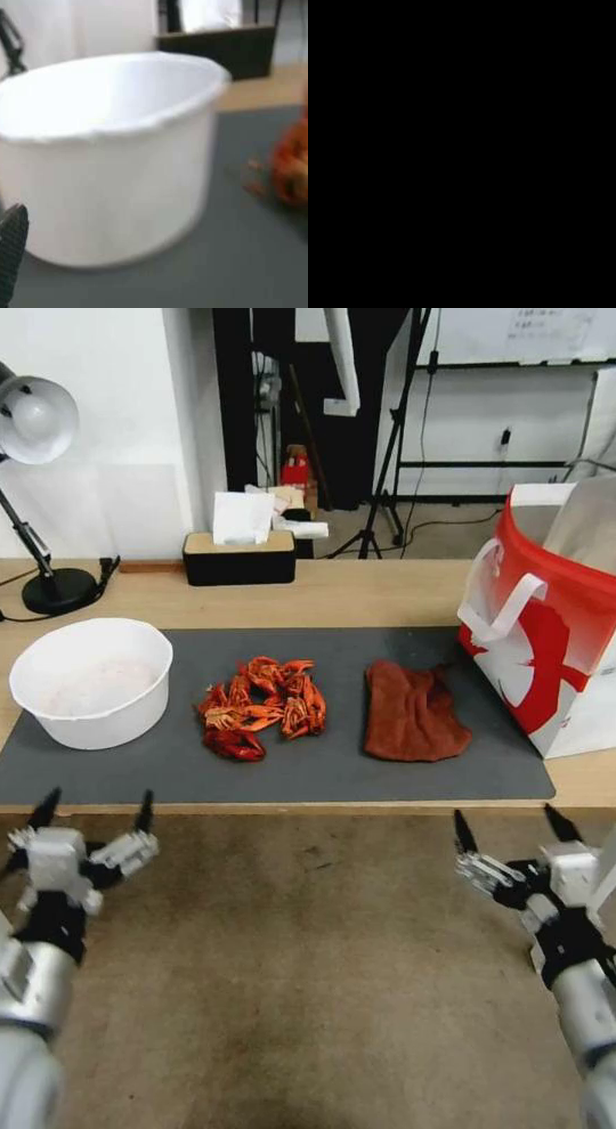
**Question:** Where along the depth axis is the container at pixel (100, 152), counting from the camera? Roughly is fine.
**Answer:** about 233 mm

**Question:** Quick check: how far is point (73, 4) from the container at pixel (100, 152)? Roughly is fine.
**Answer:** about 627 mm

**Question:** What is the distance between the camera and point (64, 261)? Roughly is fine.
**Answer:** about 277 mm

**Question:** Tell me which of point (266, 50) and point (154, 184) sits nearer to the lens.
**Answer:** point (154, 184)

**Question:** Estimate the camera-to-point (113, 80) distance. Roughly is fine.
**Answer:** about 438 mm

